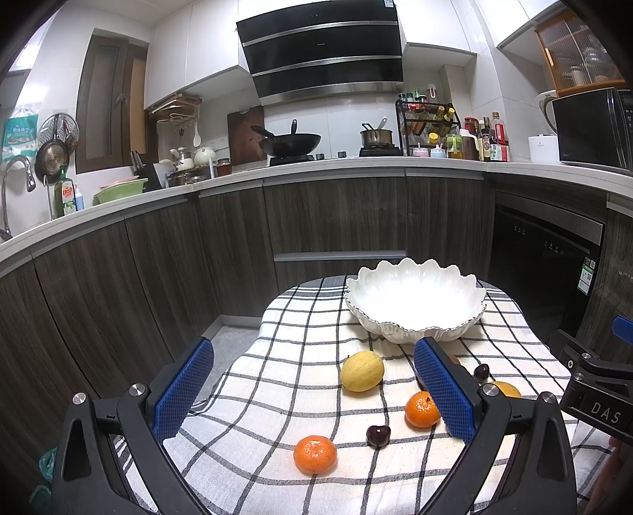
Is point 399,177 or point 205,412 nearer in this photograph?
point 205,412

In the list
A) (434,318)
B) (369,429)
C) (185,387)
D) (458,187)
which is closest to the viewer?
(185,387)

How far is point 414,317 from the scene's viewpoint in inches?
17.94

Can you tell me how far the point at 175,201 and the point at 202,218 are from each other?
0.585 feet

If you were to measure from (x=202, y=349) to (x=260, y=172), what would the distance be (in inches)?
38.45

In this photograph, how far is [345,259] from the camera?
1046 millimetres

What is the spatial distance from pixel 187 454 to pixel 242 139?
1.680m

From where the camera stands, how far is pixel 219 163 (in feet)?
4.589

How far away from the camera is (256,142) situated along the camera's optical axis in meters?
1.422

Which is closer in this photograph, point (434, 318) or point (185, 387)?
point (185, 387)

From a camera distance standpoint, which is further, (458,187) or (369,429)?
(458,187)

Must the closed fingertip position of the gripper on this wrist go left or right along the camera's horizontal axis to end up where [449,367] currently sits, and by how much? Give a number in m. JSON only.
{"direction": "right", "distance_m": 0.052}

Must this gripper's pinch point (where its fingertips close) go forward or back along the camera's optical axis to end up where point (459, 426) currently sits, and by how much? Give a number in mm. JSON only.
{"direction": "back", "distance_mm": 72}

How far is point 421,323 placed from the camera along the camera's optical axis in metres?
0.433

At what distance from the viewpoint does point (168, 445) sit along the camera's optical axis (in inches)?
8.33

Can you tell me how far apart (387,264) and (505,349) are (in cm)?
34.0

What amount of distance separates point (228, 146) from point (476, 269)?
5.509 ft

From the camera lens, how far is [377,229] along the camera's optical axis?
0.975 meters

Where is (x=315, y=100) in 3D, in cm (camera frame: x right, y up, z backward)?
(1.1, 107.2, -127.5)

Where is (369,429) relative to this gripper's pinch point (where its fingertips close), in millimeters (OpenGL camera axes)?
(64, -146, -98)

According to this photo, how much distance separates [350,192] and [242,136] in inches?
38.88

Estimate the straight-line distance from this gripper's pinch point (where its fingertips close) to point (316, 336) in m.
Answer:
0.328

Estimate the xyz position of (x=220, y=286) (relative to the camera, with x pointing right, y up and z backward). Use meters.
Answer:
(-0.497, -0.088, -1.231)

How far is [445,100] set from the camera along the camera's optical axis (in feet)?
3.457

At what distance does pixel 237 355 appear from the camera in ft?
3.624

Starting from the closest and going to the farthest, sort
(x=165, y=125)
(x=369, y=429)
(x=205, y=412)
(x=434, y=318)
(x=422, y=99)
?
(x=369, y=429) → (x=205, y=412) → (x=434, y=318) → (x=422, y=99) → (x=165, y=125)

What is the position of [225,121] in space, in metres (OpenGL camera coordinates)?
(-0.618, 1.036, -1.400)
